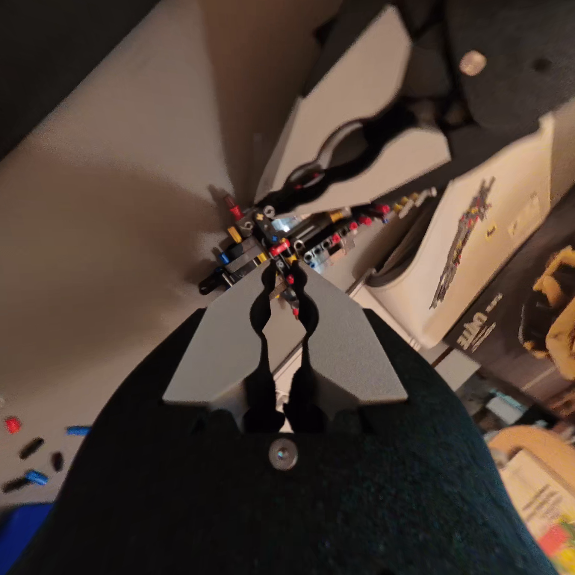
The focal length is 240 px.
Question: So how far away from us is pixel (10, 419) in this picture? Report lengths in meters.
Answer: About 0.164 meters.

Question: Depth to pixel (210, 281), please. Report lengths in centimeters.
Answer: Close to 17.0 centimeters.

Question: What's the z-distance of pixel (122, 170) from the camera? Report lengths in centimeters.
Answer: Maybe 13.4 centimeters.

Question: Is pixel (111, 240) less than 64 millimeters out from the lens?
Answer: no

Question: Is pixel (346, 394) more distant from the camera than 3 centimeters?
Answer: yes

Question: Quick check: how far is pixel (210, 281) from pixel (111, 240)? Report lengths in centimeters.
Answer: 6.3 centimeters

